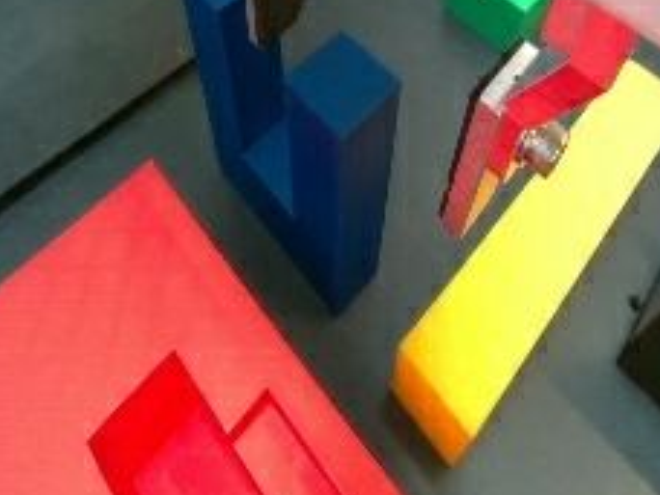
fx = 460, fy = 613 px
Straight-line distance, the red board at 65,348 to the long yellow bar at 467,345: 6.0in.
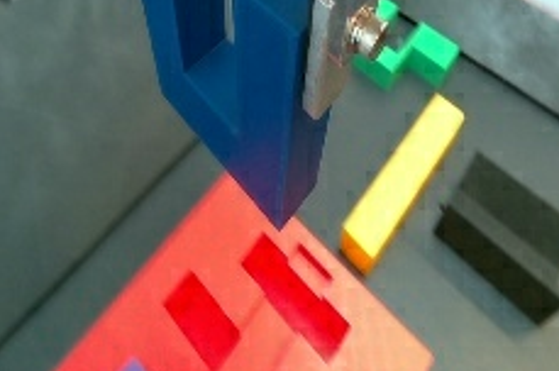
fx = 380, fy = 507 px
Straight-line distance, the long yellow bar at 406,174 to the red board at 252,330: 8.5in.
